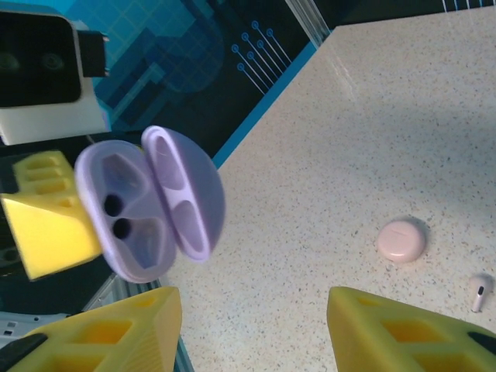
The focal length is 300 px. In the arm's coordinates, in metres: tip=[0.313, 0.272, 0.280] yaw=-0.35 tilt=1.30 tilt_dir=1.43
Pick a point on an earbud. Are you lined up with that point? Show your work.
Earbud: at (481, 282)
Where the gripper would land, going straight down: below the picture
Error right in the picture ≈ 0.067 m
Error up in the picture ≈ 0.091 m
Picture right, in the arm's axes = (cos(yaw), sin(yaw)) = (cos(-0.35), sin(-0.35)) = (0.939, -0.343)
Picture up, in the arm's axes = (-sin(yaw), cos(yaw)) = (0.343, 0.939)
Move = error right * picture right + error up * picture up = 0.067 * (0.939, -0.343) + 0.091 * (0.343, 0.939) = (0.094, 0.062) m
Target = tip + move = (0.313, 0.272) + (0.094, 0.062) = (0.407, 0.334) m
Distance to move = sqrt(0.094^2 + 0.062^2) = 0.113 m
Lined up (within 0.02 m)? 0.113 >= 0.02, so no
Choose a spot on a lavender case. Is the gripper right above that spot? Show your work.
Lavender case: at (153, 201)
Where the gripper would land, going straight down: below the picture
Error right in the picture ≈ -0.018 m
Error up in the picture ≈ 0.029 m
Picture right, in the arm's axes = (cos(yaw), sin(yaw)) = (cos(-0.35), sin(-0.35)) = (0.939, -0.343)
Picture up, in the arm's axes = (-sin(yaw), cos(yaw)) = (0.343, 0.939)
Move = error right * picture right + error up * picture up = -0.018 * (0.939, -0.343) + 0.029 * (0.343, 0.939) = (-0.007, 0.033) m
Target = tip + move = (0.313, 0.272) + (-0.007, 0.033) = (0.306, 0.305) m
Distance to move = sqrt((-0.007)^2 + 0.033^2) = 0.034 m
Lined up (within 0.02 m)? 0.034 >= 0.02, so no
